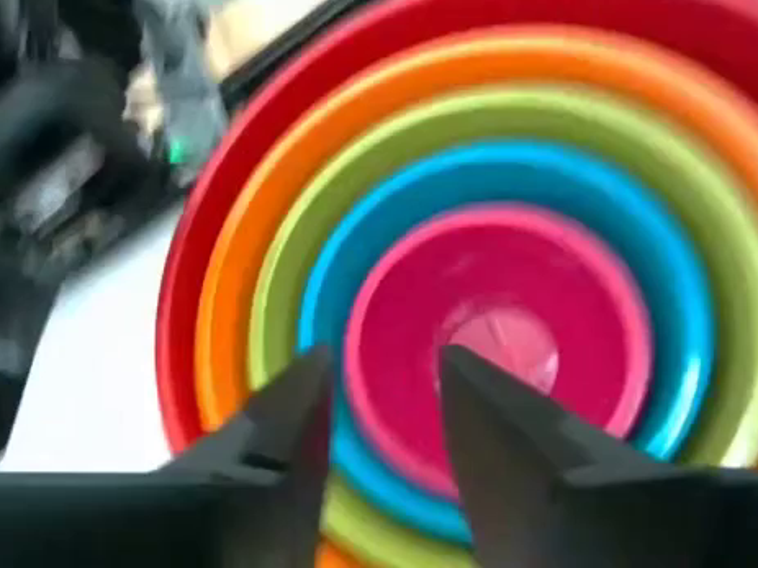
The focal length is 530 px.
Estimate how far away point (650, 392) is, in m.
0.17
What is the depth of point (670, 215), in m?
0.18
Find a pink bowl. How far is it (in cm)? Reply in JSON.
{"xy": [500, 282], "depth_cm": 21.8}
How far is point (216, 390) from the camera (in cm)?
21.3
